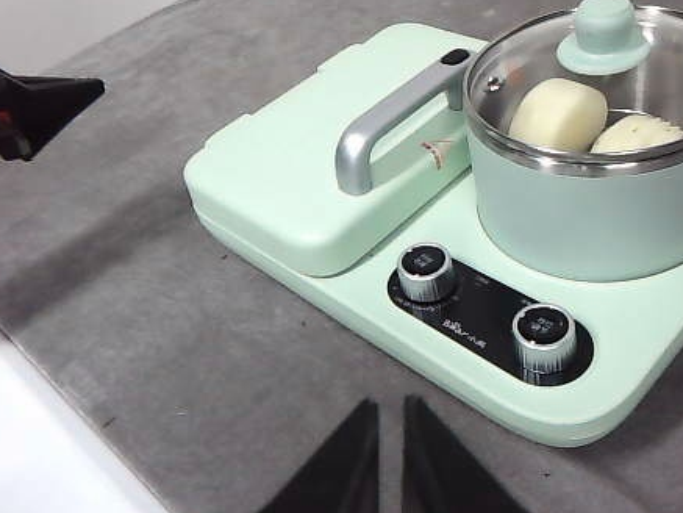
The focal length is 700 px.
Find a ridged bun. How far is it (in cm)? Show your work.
Pixel: (638, 132)
Edge pixels: (597, 139), (677, 125)
Span in the image = √((677 - 597)² + (139 - 125)²) = 81 px
Physical span ≈ 4.4 cm
Distance = focal length · physical span / span in the image = 700 · 4.4 / 81 = 38.0 cm
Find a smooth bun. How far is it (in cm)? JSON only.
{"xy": [560, 113], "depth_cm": 42.9}
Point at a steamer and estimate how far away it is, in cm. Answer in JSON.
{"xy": [610, 200], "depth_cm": 36.8}
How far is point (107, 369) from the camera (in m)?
0.505
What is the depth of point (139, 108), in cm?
77.2
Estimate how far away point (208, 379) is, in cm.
48.2
